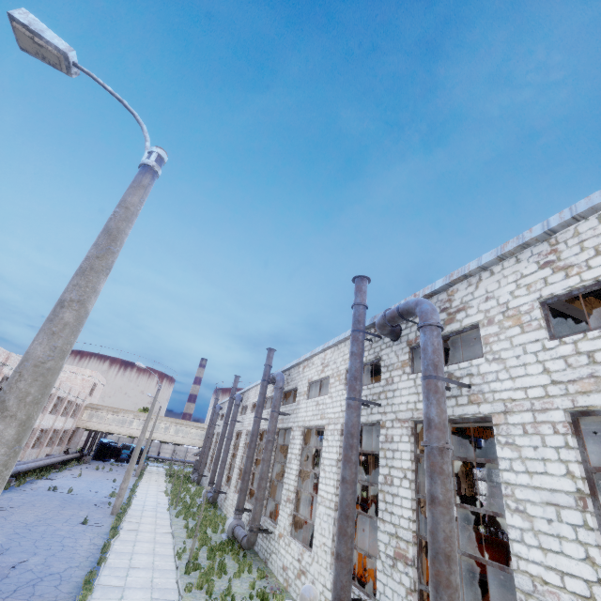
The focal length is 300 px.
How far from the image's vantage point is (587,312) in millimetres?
9273

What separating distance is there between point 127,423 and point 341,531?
4885cm

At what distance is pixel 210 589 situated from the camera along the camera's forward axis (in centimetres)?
1199

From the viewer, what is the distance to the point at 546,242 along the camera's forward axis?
751cm

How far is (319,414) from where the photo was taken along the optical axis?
15867 millimetres

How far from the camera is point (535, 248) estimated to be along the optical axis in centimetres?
771

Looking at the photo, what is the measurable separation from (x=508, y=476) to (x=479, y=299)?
14.9 feet

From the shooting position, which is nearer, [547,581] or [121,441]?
[547,581]

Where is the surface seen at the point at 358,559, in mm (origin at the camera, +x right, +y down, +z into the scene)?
(2763, 12376, 14375)

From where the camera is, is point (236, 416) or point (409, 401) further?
point (236, 416)

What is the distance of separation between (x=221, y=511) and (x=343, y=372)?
22187mm

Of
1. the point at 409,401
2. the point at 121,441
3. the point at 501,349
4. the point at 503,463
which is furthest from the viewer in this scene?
the point at 121,441

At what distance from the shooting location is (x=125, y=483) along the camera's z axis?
70.4 ft

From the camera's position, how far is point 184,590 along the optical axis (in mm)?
11875

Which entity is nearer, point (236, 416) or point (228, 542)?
point (228, 542)

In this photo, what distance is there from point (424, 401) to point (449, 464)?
1475mm

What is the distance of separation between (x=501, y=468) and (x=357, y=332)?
6565 mm

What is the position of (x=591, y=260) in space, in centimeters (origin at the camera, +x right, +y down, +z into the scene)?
(626, -86, 648)

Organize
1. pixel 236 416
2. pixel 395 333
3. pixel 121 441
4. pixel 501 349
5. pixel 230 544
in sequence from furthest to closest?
pixel 121 441 → pixel 236 416 → pixel 230 544 → pixel 395 333 → pixel 501 349

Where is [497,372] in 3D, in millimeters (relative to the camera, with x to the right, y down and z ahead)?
(5005, 1828, 7645)

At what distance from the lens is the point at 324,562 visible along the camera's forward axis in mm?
11703

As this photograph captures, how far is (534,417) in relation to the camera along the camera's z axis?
6.55 metres

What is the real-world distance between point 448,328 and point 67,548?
19.4 m
